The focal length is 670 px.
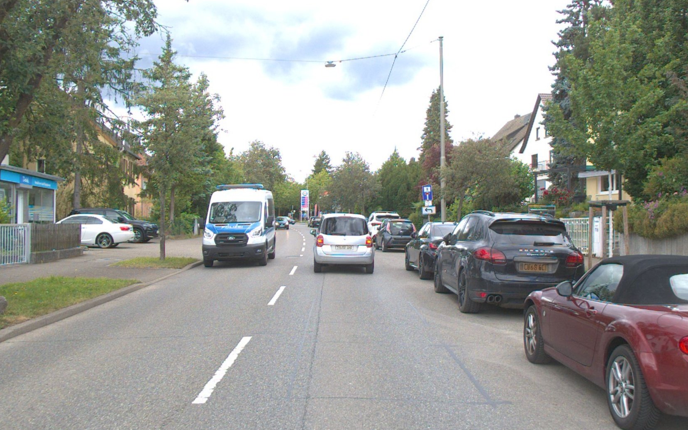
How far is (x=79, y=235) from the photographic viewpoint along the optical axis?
23841mm

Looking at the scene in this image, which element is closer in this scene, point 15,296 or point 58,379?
point 58,379

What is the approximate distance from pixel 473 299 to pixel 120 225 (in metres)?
21.8

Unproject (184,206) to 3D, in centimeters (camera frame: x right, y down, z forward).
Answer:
(-1138, -55, 4811)

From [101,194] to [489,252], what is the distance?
34922mm

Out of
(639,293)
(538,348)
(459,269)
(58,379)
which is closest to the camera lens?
(639,293)

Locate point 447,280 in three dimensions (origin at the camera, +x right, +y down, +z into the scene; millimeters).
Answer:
(2044, 1226, 13178)

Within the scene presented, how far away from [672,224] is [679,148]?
4.59 meters

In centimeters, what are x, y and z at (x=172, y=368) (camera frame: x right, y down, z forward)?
(-178, 152, 699)

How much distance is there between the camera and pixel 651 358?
15.8ft

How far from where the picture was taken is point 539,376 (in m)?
6.64

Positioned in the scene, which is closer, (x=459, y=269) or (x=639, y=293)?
(x=639, y=293)

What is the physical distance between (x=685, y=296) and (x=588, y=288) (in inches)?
57.1

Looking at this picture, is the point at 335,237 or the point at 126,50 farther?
the point at 335,237

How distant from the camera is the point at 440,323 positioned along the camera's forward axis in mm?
9699

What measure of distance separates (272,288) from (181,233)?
96.9 feet

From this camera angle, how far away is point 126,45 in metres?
15.1

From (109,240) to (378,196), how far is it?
40.9 metres

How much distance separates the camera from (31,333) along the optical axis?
9543 mm

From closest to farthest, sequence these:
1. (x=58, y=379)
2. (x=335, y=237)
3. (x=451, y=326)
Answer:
(x=58, y=379)
(x=451, y=326)
(x=335, y=237)

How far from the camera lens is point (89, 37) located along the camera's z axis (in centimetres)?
1288

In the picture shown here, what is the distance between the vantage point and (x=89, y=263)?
20.9 m

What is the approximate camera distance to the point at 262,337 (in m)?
8.58
